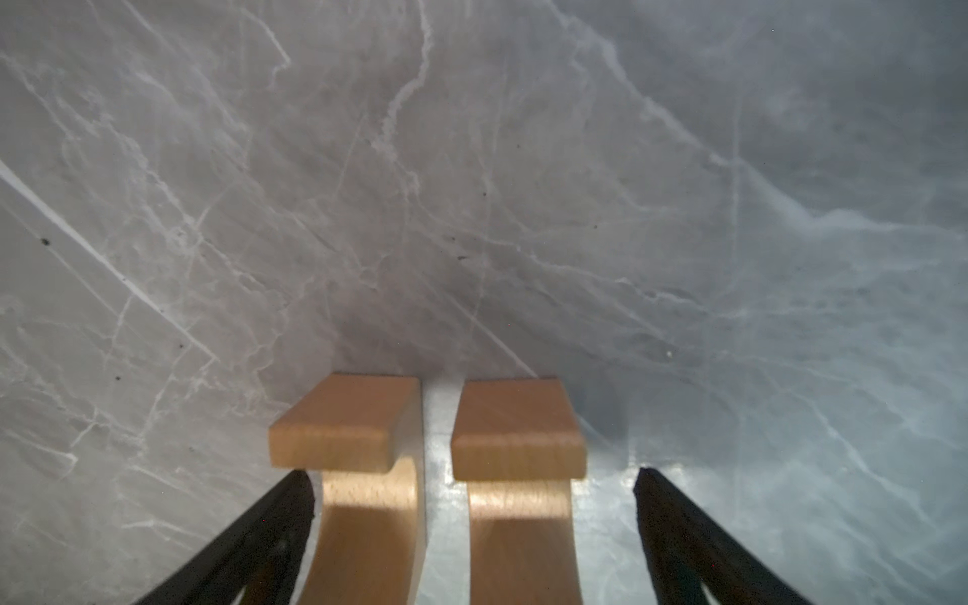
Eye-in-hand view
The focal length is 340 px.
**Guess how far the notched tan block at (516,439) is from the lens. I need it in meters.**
0.074m

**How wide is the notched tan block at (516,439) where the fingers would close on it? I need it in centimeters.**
2.8cm

